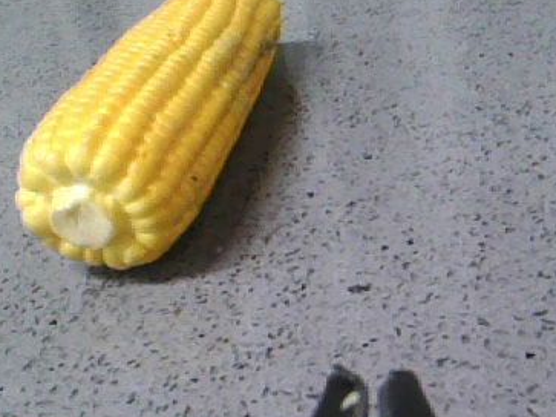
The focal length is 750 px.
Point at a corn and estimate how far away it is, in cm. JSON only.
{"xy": [124, 158], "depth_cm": 19.8}
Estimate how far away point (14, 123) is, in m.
0.32
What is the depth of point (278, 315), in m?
0.20
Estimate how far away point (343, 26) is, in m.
0.35
